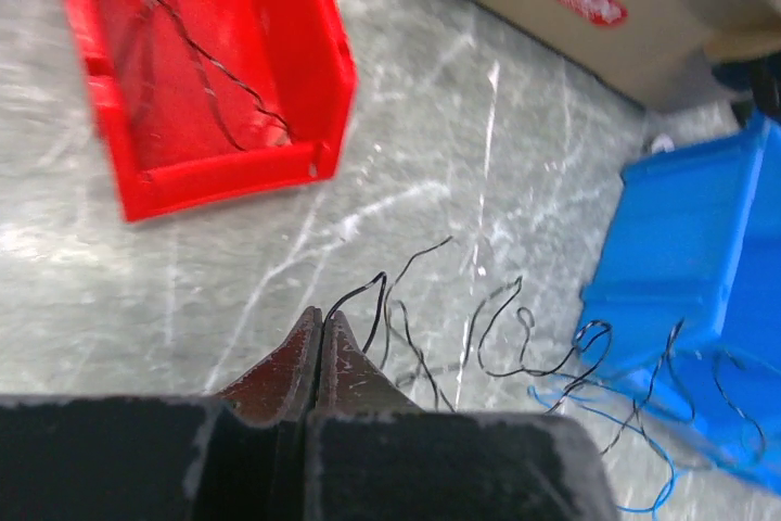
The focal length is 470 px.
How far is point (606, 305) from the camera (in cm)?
39.8
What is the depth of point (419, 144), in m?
0.35
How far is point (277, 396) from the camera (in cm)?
7.9
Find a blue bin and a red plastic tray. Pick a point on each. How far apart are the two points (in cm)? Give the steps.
Blue bin: pixel (704, 266), depth ~ 34.3 cm
Red plastic tray: pixel (276, 40), depth ~ 27.8 cm
Gap in the image plane ~ 33.6 cm
Depth gap = 34.3 - 27.8 = 6.5 cm
Total distance = sqrt(gap in the image plane**2 + depth gap**2) = sqrt(33.6**2 + 6.5**2) = 34.2 cm
